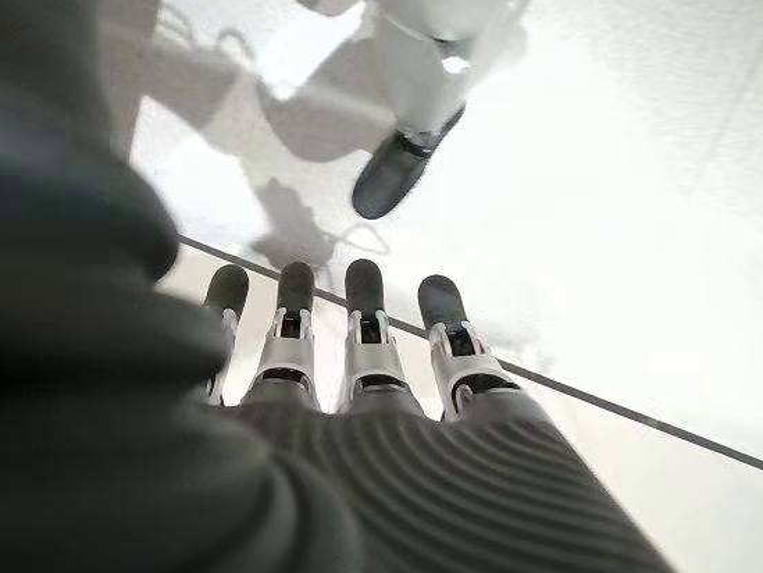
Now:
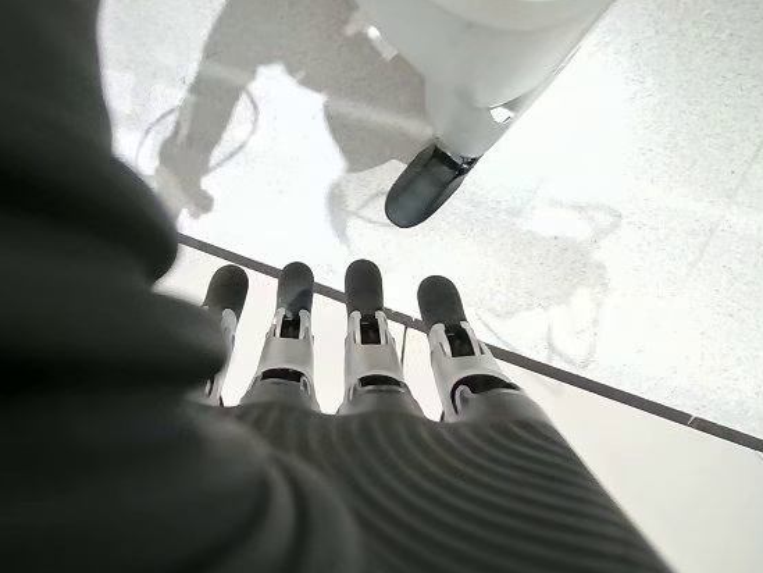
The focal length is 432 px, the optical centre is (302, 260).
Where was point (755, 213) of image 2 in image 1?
[711, 210]
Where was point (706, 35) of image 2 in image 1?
[662, 32]
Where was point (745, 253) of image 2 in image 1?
[702, 251]
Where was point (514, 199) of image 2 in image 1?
[477, 191]
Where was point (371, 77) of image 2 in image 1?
[337, 62]
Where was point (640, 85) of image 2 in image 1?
[599, 79]
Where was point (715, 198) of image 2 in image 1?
[671, 194]
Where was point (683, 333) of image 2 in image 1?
[642, 332]
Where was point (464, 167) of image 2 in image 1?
[427, 152]
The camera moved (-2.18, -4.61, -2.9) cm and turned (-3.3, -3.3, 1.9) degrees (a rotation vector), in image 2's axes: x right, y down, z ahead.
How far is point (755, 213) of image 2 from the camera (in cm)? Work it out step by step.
Same point in image 1: (711, 210)
Lens distortion: too large to triangulate
Estimated depth: about 49.2 cm
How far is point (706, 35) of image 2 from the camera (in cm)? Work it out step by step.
Same point in image 1: (662, 32)
Lens distortion: too large to triangulate
Estimated depth: about 46.1 cm
